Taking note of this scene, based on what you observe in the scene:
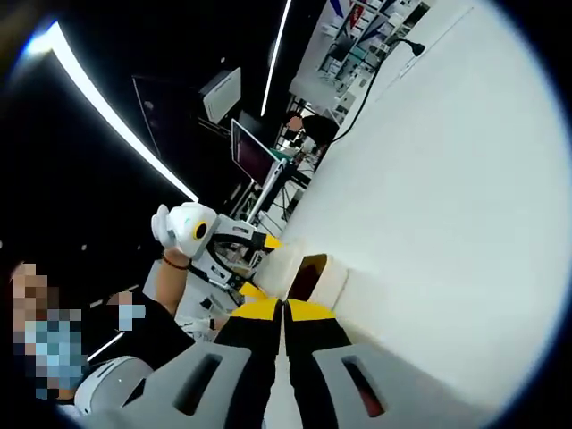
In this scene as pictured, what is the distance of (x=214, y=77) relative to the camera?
2.352 metres

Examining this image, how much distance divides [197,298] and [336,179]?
4.547m

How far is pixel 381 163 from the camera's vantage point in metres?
0.187

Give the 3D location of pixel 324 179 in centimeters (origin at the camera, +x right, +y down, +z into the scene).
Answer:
(9.8, -8.5, 43.5)

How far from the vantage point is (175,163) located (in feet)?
10.152

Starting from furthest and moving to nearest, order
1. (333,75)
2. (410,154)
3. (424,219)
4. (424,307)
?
(333,75) > (410,154) > (424,219) > (424,307)

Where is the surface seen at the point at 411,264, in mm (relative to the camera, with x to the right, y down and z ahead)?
(69, 27, 83)

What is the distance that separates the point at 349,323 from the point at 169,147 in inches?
135.99

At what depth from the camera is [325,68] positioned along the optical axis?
152.23 inches

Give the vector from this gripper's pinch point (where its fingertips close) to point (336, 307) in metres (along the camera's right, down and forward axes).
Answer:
(0.028, 0.013, -0.004)

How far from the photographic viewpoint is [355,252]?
14.6 cm

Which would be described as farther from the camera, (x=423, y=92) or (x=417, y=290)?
(x=423, y=92)

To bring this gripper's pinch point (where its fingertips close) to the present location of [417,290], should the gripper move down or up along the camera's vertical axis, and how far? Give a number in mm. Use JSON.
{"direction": "up", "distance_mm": 19}

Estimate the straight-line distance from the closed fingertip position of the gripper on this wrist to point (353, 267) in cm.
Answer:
4.6

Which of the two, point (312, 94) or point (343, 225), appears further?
point (312, 94)

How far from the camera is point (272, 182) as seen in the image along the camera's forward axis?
585mm

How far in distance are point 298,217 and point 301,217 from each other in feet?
0.086

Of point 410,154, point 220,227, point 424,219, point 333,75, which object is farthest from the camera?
point 333,75

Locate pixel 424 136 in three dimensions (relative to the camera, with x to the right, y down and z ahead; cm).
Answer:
(12.5, -7.0, 12.1)

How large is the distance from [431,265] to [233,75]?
3543 mm

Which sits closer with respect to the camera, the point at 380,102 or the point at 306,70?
the point at 380,102

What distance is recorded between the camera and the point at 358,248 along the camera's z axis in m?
0.144

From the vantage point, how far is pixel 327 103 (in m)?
4.732

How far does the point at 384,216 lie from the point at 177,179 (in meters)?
3.961

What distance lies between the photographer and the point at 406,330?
61mm

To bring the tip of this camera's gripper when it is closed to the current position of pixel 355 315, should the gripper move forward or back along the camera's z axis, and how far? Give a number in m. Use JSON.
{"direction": "back", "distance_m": 0.028}

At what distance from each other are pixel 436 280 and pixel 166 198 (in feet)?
14.239
